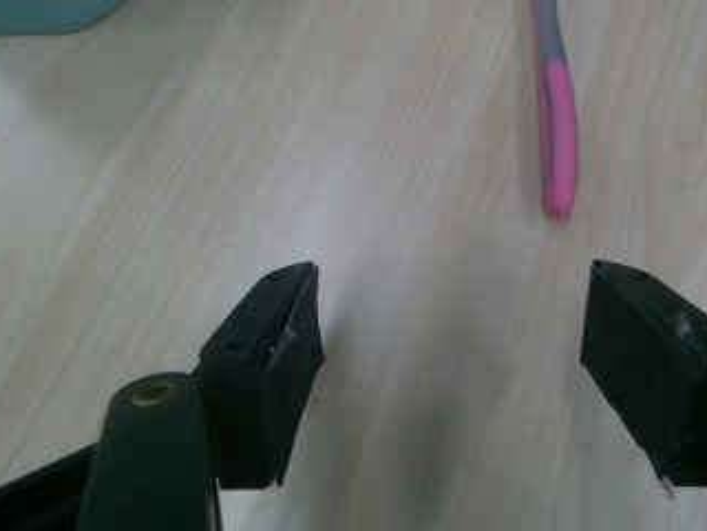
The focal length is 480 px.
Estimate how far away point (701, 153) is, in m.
0.153
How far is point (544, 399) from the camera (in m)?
0.126
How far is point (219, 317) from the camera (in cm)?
12.7
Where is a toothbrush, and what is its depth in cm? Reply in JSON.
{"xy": [553, 82], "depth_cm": 14.3}
